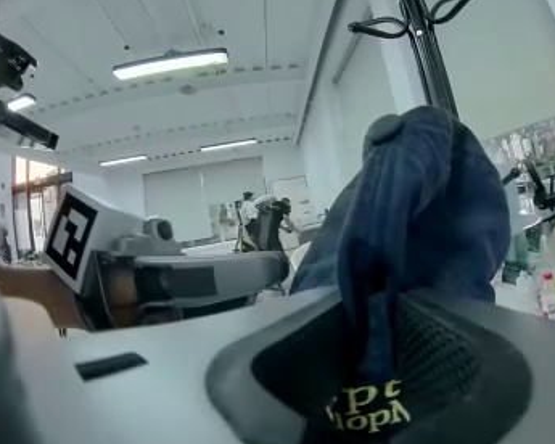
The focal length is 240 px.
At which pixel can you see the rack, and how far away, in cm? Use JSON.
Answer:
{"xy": [409, 2], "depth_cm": 29.1}

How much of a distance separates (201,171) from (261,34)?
295.9cm

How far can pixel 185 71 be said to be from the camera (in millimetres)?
2875

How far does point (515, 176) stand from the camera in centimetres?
30.6

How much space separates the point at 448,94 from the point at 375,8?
1459mm

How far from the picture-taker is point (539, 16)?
0.277 meters

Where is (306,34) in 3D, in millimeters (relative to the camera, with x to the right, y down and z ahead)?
(179, -2073, 2251)

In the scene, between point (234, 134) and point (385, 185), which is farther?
point (234, 134)

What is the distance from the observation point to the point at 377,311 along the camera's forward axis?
0.329 feet

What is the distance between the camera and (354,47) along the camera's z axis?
6.504 feet

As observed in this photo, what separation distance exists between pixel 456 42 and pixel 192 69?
10.143 ft

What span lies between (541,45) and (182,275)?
1045 mm

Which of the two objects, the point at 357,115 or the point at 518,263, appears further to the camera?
the point at 357,115

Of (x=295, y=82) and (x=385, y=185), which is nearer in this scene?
(x=385, y=185)

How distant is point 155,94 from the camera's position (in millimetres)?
3087

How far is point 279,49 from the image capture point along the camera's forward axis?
253.4cm

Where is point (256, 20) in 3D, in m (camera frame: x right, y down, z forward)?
(-0.365, -1.953, 2.008)

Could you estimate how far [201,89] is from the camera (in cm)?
305.6
